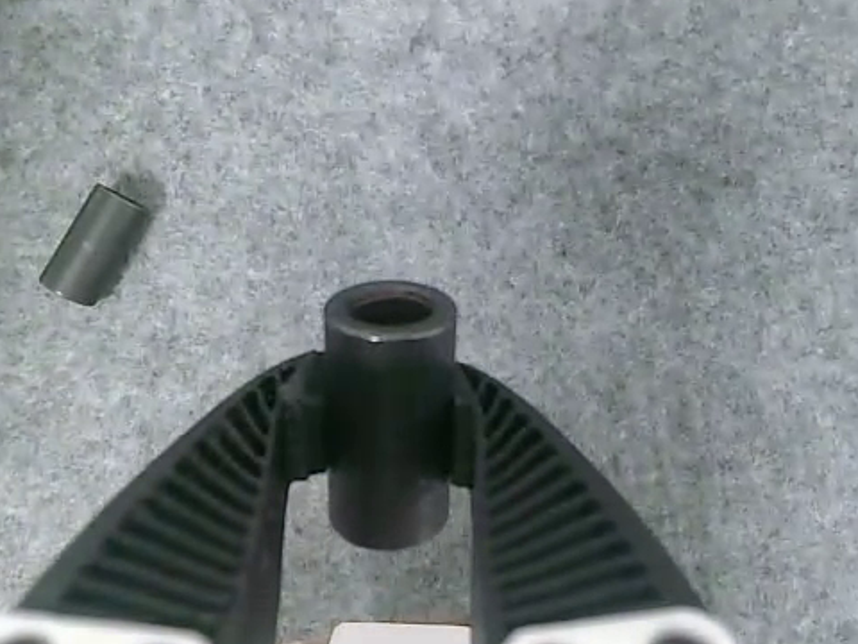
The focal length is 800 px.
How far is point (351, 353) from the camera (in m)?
0.11
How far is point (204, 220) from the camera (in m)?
0.26
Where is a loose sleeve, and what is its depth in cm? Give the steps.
Position in the image: (93, 244)
Opposite edges: (66, 300), (127, 197)
Apparent span = √((127 - 66)² + (300 - 197)²) = 120 px
True span ≈ 3.5 cm
Depth = focal length · true span / apparent span = 800 · 3.5 / 120 = 23.3 cm
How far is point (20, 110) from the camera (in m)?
0.26
